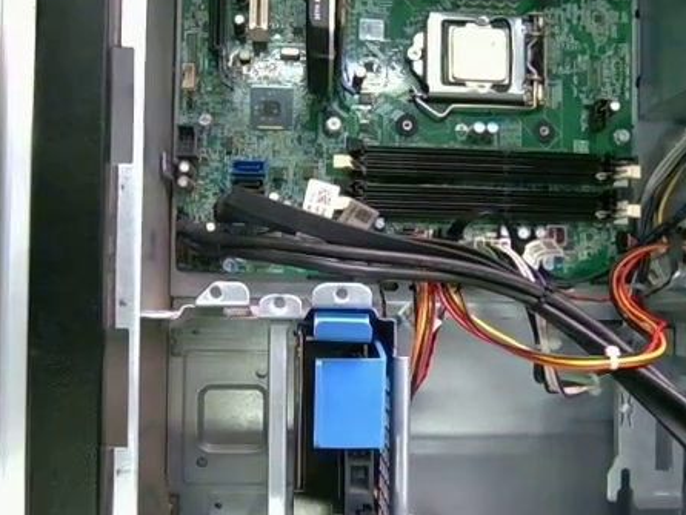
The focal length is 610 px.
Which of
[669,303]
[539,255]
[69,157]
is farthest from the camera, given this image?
[539,255]

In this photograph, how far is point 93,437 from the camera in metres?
0.15

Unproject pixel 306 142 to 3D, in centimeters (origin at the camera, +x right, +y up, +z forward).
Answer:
(-1.9, 6.0, 32.5)

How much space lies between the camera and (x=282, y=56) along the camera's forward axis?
0.33 meters

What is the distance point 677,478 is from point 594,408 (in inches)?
2.60

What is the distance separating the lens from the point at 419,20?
1.104ft

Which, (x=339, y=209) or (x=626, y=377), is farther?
(x=339, y=209)

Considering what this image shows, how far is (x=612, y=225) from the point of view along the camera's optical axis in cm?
33.4

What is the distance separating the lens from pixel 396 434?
0.19 meters

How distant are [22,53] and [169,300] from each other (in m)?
0.16

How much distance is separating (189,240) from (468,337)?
0.523ft

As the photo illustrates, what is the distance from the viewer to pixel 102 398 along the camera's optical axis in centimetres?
15.6

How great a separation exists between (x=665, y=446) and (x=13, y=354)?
1.096 feet

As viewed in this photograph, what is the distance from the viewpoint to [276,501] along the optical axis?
0.17 meters

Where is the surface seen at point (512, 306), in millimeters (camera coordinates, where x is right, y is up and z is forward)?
(95, -28, 340)

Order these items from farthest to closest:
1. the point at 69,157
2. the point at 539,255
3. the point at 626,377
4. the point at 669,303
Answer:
1. the point at 539,255
2. the point at 669,303
3. the point at 626,377
4. the point at 69,157

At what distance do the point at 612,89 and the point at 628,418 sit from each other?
179mm

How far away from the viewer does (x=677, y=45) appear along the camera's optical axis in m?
0.32

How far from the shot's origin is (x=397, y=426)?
186 mm

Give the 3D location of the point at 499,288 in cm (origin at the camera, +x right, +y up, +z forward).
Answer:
(6.8, -1.4, 26.4)

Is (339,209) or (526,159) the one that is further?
(526,159)

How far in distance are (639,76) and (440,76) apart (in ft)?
0.39

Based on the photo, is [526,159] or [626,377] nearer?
[626,377]
